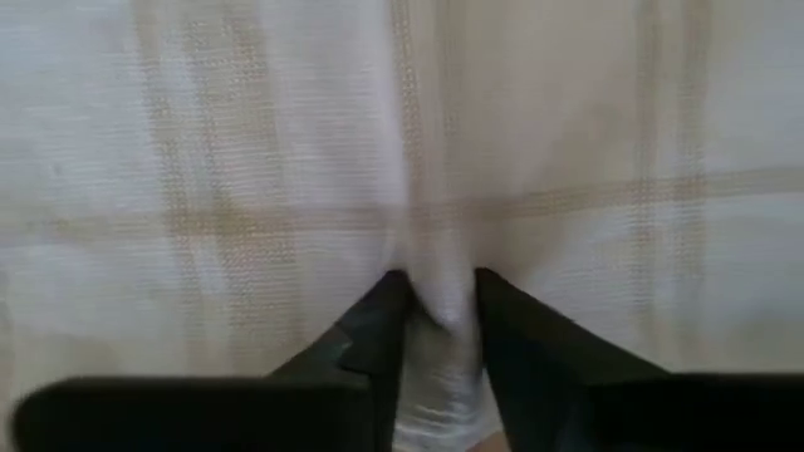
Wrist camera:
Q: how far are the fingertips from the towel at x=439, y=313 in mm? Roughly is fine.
~10mm
